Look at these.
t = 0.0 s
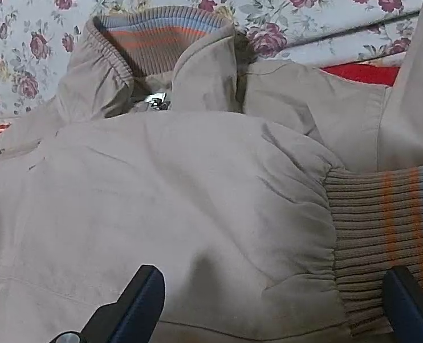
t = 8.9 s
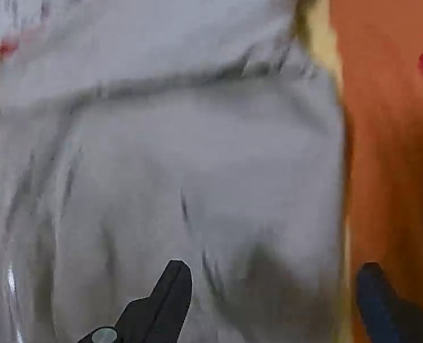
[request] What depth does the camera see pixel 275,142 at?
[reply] About 190 millimetres.
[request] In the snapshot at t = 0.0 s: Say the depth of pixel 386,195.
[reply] About 118 millimetres.
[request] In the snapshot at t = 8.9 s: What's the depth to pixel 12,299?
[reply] About 203 millimetres.
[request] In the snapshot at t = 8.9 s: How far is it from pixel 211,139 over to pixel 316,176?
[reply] About 68 millimetres.
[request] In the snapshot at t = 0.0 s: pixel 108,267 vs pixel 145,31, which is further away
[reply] Pixel 145,31.
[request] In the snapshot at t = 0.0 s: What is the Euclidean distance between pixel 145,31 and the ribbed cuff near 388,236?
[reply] About 228 millimetres.
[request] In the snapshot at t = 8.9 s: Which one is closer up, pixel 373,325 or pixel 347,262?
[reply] Pixel 373,325.
